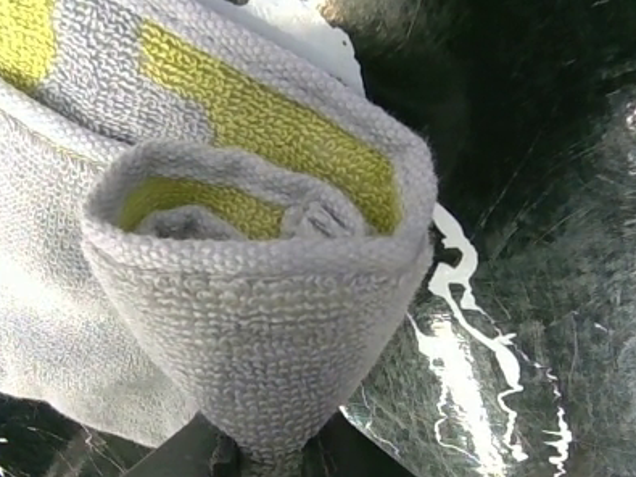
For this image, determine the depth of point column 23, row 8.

11.4 cm.

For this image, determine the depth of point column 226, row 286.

8.0 cm.

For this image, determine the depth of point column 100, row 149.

12.3 cm.

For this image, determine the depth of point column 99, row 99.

11.9 cm.

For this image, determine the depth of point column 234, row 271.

7.9 cm.

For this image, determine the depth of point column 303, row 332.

8.5 cm.

